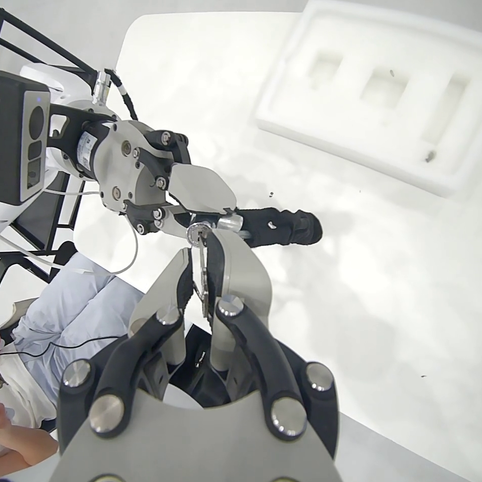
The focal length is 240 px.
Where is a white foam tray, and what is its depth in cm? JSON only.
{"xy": [404, 95], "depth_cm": 30.7}
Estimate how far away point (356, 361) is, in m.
0.365
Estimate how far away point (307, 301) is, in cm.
39.8
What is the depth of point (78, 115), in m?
0.204
